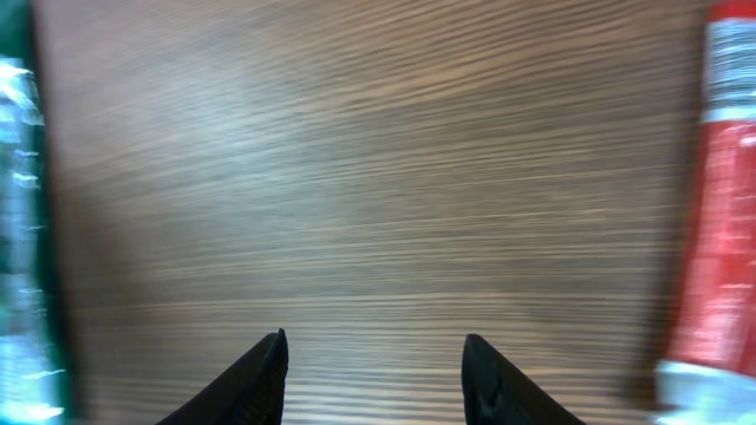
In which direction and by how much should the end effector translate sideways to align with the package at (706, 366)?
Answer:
11.6 centimeters right.
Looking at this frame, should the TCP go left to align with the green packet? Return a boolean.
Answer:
True
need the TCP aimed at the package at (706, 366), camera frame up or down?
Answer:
Down.
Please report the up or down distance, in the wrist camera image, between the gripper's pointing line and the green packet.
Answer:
12.3 centimeters down.
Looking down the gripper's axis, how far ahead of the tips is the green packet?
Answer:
10.6 centimeters.
